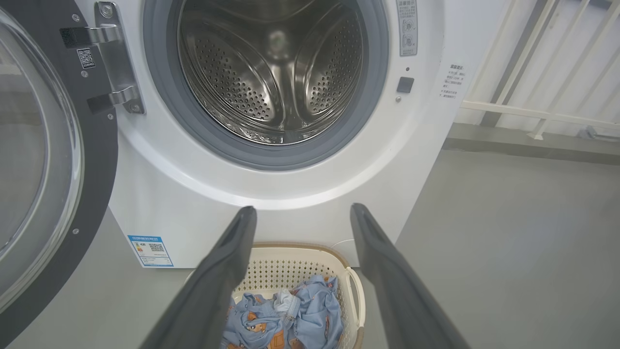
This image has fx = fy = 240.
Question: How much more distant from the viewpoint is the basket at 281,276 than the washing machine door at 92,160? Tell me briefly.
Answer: 9.5 inches behind.

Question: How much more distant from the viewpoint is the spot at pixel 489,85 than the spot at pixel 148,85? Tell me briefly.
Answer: 33.8 inches behind.

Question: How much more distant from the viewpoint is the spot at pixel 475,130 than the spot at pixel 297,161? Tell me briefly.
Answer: 35.1 inches behind.

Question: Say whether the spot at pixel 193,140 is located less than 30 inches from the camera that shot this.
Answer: Yes

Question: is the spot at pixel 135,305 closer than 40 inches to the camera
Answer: Yes

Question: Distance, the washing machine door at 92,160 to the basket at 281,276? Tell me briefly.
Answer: The distance is about 15.5 inches.

